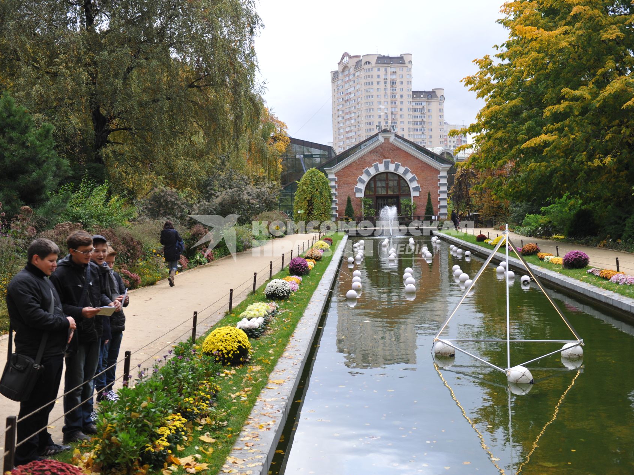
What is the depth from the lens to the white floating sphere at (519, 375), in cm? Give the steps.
Edges: (506, 374), (531, 374)
Physical span parallel to the image plane ≈ 35.3 cm
Span in pixels = 531 - 506 = 25 px
Focal length ≈ 560 px
Distance from the camera = focal length × physical span / span in pixels = 560 × 35.3 / 25 = 790.7 cm
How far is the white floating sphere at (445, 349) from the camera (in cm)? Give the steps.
Edges: (432, 350), (455, 350)
Physical span parallel to the image plane ≈ 37.0 cm
Span in pixels = 455 - 432 = 23 px
Distance from the camera = focal length × physical span / span in pixels = 560 × 37.0 / 23 = 900.9 cm
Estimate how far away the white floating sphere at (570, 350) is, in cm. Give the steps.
Edges: (560, 350), (583, 350)
Physical span parallel to the image plane ≈ 36.0 cm
Span in pixels = 583 - 560 = 23 px
Distance from the camera = focal length × physical span / span in pixels = 560 × 36.0 / 23 = 876.5 cm
